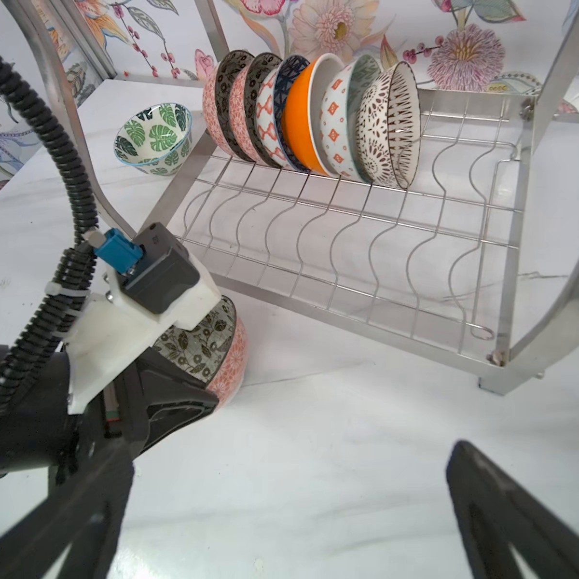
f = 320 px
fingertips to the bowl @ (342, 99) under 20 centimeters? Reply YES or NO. NO
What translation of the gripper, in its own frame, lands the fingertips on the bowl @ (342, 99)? right: 4.8 centimeters / up: 9.2 centimeters / forward: 27.4 centimeters
